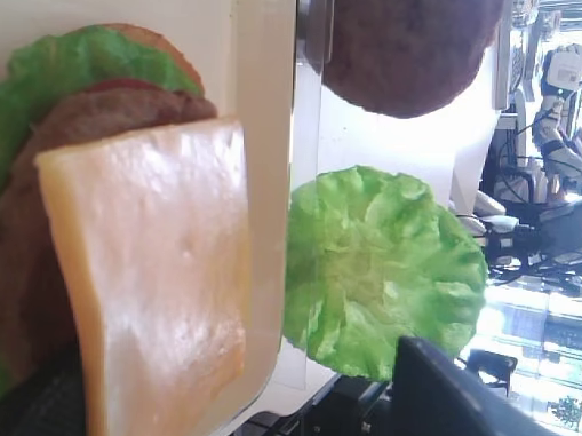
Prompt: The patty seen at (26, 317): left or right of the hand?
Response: left

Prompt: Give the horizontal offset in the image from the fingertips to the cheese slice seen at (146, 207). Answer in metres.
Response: left 0.022 m

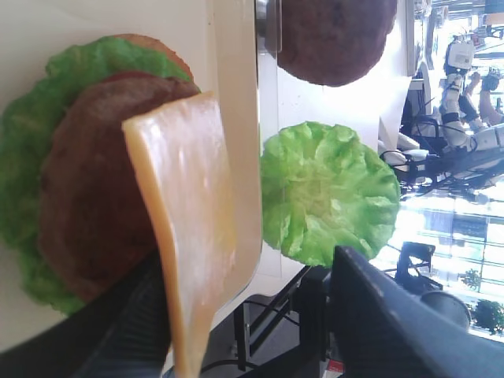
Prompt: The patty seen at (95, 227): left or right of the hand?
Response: left

